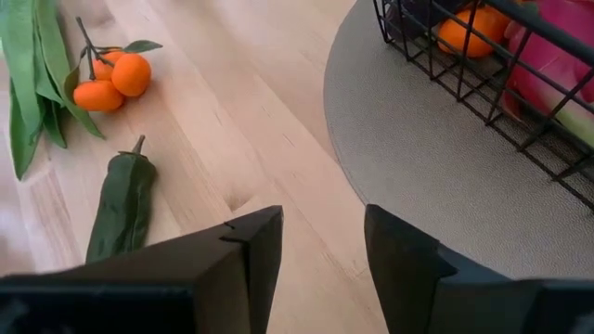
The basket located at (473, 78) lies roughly 220 millimetres from the fingertips.
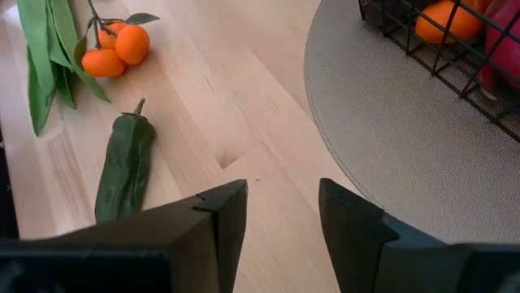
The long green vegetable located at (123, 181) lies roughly 204 millimetres from the fingertips.
